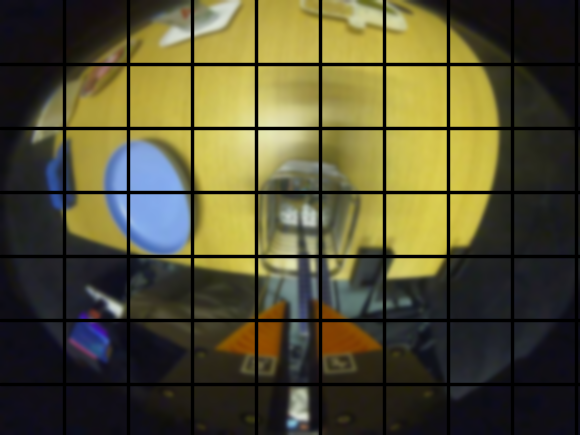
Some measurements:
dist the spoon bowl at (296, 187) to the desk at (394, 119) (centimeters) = 15.8
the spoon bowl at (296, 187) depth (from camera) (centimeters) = 22.6
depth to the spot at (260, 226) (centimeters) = 16.8
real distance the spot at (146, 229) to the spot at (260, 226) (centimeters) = 27.6
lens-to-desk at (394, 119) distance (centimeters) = 19.3
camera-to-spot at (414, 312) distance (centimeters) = 72.2
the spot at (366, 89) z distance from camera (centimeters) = 18.0
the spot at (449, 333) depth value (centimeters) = 42.8
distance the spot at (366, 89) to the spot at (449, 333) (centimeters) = 86.9
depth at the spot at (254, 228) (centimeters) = 28.8
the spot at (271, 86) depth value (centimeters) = 19.4
